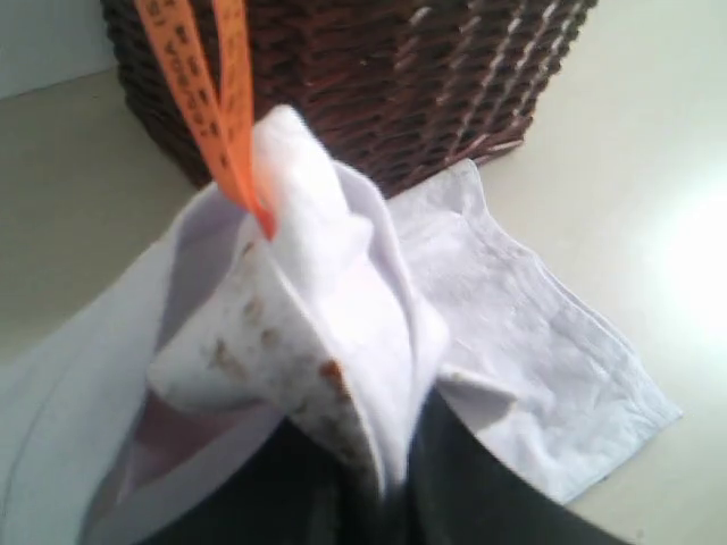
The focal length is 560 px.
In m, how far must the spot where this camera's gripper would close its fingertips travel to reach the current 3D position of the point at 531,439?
0.24

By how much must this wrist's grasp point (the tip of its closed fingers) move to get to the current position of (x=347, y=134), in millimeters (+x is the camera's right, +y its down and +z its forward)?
(-10, -96, 197)

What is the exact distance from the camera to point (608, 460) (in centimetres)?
33.4

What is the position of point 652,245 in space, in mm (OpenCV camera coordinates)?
(229, -1, 444)

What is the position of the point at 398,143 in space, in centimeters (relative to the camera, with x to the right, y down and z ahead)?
(2.4, -6.6, 35.9)

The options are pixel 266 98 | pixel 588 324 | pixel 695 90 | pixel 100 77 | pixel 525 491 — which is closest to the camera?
pixel 525 491

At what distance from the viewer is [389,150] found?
359mm

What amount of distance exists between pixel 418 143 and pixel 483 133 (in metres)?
0.09

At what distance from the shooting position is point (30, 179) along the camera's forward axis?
0.42m

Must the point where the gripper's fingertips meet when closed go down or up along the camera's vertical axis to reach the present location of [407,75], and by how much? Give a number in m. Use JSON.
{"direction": "up", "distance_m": 0.126}

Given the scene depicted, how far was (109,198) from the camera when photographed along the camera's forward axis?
419 millimetres

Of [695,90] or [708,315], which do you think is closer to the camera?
[708,315]

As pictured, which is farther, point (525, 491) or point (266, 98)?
point (266, 98)

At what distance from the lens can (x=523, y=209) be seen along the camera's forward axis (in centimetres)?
45.2

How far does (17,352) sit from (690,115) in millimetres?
608

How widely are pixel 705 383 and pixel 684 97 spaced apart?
334mm

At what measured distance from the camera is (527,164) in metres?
0.49

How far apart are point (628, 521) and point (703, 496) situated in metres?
0.05

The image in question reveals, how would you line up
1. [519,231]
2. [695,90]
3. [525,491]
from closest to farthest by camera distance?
[525,491], [519,231], [695,90]

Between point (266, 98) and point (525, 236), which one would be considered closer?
point (266, 98)

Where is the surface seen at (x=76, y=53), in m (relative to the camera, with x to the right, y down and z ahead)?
(-0.243, -0.165, 0.482)

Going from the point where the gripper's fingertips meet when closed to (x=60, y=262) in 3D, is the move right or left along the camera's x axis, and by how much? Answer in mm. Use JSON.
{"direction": "left", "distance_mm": 204}

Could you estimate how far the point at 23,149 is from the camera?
439 mm

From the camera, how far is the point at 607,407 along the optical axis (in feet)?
1.16

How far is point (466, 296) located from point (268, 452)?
1.025 ft

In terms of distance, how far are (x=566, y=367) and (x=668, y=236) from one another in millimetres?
168

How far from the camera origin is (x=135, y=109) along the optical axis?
463 millimetres
